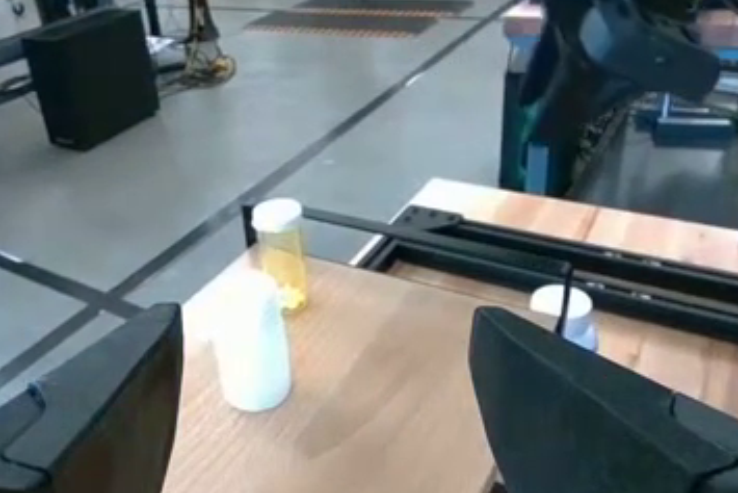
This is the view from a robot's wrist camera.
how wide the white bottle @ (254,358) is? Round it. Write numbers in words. three centimetres
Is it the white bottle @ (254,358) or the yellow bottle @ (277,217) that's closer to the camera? the white bottle
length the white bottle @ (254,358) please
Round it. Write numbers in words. six centimetres
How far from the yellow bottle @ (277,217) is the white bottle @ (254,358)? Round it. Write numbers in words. nine centimetres
